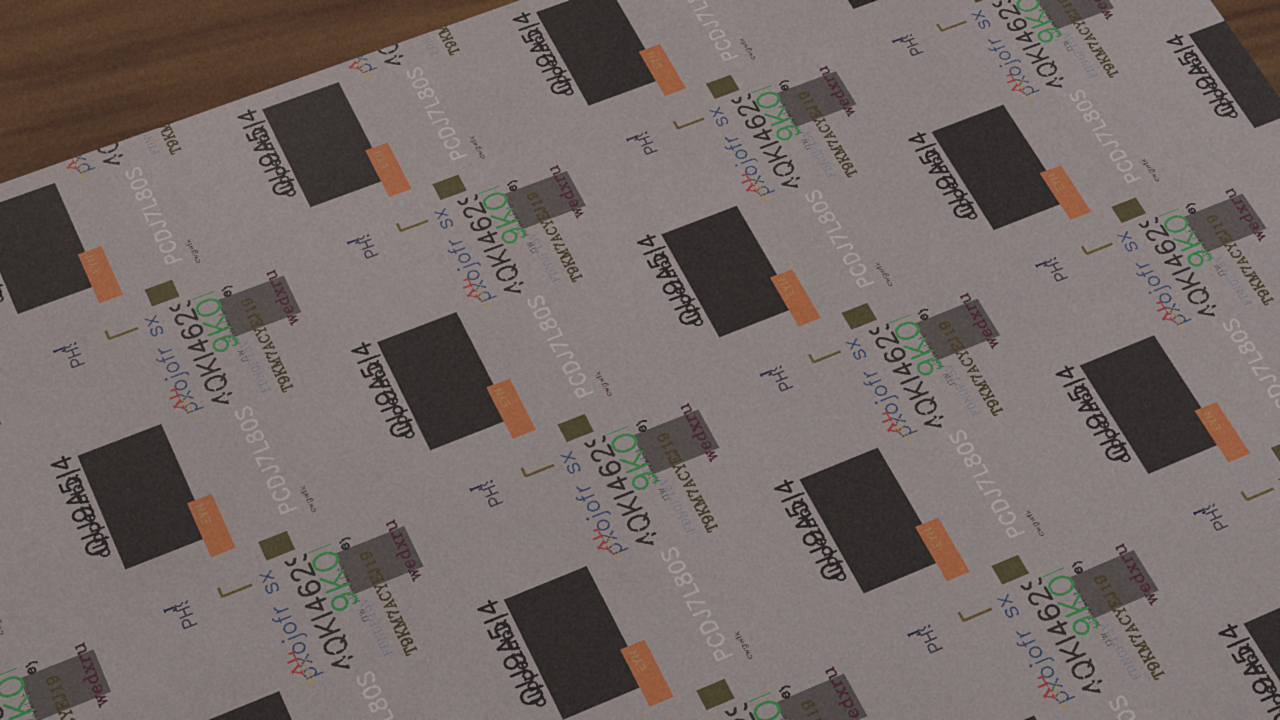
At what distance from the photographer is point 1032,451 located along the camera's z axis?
466 millimetres

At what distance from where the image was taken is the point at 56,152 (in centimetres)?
49.3

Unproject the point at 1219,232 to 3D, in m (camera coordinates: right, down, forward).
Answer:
(0.098, -0.022, 0.489)

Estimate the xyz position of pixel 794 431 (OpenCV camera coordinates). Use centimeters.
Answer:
(2.5, 1.2, 46.7)

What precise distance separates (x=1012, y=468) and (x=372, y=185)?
11.9cm

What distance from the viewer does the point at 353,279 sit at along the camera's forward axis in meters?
0.480

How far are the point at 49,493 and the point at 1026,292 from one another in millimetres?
164

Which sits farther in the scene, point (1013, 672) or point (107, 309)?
point (107, 309)

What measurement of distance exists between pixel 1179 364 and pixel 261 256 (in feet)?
0.504

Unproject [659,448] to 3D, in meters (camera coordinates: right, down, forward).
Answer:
(0.003, 0.014, 0.465)

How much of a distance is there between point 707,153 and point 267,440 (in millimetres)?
92

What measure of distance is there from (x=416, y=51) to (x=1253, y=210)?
14.7cm

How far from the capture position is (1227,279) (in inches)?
19.08

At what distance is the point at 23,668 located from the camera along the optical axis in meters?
0.442

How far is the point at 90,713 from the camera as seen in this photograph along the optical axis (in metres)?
0.439

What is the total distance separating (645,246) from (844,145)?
0.040m

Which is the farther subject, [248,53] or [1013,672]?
[248,53]

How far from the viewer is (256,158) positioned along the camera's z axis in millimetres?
493

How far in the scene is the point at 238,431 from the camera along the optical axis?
1.525 feet

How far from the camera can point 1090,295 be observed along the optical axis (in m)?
0.482

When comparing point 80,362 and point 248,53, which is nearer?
point 80,362
